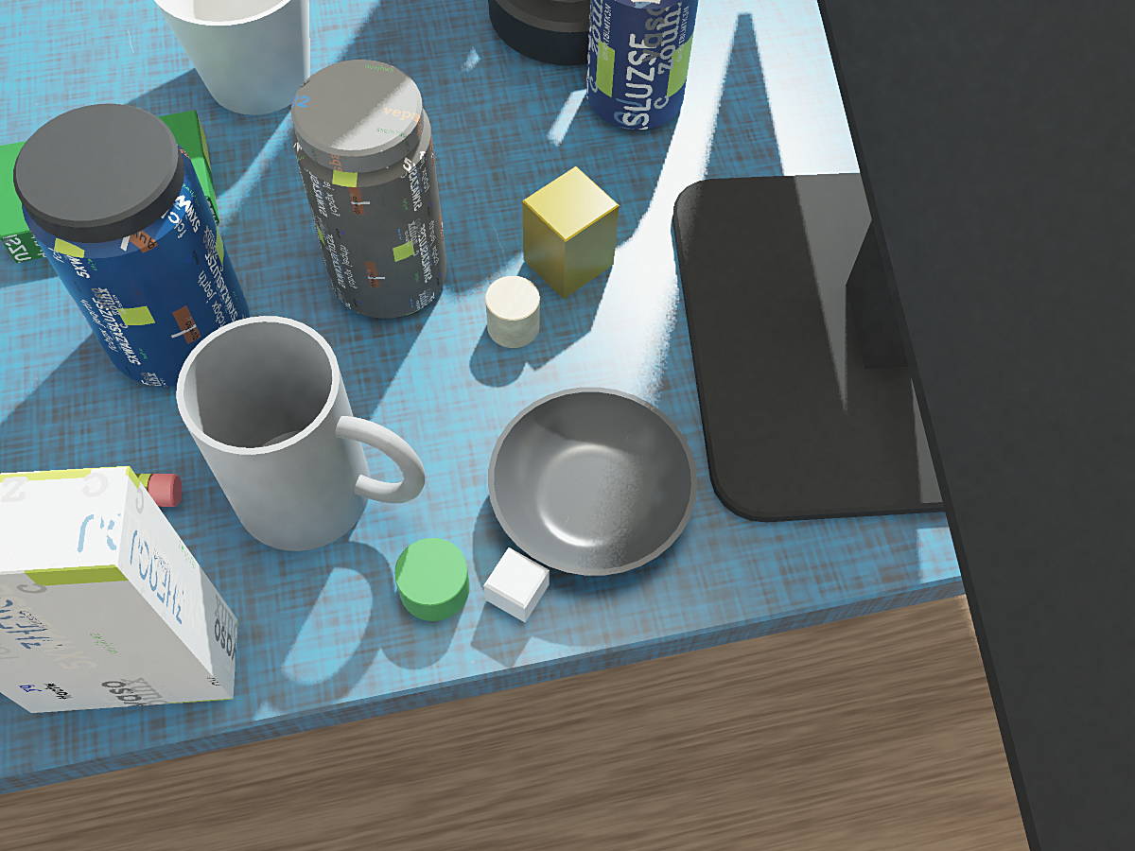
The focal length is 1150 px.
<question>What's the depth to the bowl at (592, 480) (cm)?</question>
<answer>about 59.0 centimetres</answer>
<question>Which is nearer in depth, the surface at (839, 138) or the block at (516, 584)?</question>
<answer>the block at (516, 584)</answer>
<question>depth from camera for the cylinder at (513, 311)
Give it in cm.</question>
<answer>about 61.0 centimetres</answer>
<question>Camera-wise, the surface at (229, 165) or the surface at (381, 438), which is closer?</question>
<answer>the surface at (381, 438)</answer>
